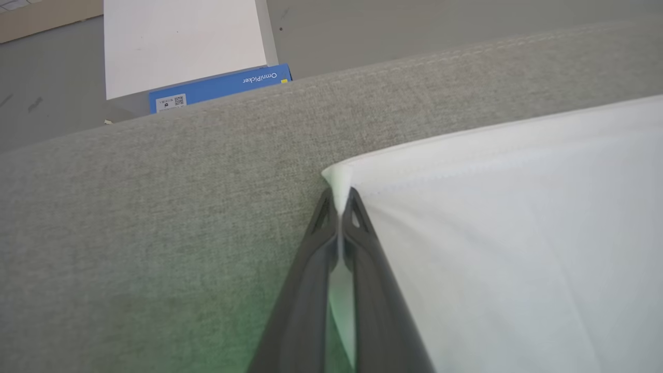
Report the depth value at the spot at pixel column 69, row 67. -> 0.497 m
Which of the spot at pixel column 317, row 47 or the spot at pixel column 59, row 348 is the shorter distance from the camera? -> the spot at pixel column 59, row 348
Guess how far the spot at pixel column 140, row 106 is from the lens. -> 0.356 m
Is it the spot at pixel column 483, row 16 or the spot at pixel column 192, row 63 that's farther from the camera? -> the spot at pixel column 483, row 16
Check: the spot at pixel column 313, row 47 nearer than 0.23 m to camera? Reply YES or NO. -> NO
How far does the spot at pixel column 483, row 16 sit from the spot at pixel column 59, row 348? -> 0.681 m
